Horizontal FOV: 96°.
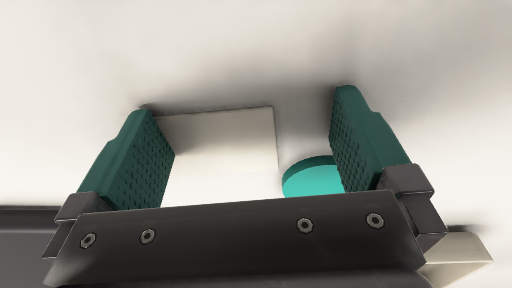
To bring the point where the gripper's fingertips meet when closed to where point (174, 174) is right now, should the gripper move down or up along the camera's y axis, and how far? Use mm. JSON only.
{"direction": "down", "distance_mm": 32}

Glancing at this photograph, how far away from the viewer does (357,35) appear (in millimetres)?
96

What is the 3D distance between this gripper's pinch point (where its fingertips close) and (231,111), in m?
0.012

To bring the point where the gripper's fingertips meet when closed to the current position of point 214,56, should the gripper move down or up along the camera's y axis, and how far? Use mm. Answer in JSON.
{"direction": "up", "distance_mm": 28}

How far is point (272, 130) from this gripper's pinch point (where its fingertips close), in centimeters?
1.6

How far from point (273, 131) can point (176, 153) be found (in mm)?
63

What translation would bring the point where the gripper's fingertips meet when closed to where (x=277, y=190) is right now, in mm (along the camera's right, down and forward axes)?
(23, 47, 53)

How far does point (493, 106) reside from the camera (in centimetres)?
12.2

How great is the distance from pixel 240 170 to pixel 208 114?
5.1 cm

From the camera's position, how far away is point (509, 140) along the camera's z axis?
141mm

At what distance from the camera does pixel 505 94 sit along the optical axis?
0.117m

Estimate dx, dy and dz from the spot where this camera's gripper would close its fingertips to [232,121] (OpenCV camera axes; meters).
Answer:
(-0.007, -0.002, -0.004)

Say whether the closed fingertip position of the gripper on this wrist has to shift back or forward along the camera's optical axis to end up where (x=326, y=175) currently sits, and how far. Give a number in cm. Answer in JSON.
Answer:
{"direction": "forward", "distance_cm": 2.4}

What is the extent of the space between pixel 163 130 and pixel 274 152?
2.63 inches

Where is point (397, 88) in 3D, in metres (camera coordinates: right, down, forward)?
(0.070, -0.027, 0.115)

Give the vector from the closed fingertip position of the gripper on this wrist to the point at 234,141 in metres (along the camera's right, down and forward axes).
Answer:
(-0.007, 0.009, 0.008)

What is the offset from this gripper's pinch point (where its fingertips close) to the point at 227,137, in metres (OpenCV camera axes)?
(-0.010, 0.007, 0.006)

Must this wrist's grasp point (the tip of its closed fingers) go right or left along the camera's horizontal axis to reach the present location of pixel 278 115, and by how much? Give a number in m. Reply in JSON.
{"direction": "right", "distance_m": 0.019}

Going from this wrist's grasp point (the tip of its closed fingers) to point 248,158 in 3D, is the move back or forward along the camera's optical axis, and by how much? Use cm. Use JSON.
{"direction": "forward", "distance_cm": 1.9}

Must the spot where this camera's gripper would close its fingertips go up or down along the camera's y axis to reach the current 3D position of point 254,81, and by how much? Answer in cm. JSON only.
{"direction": "up", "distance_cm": 1.9}
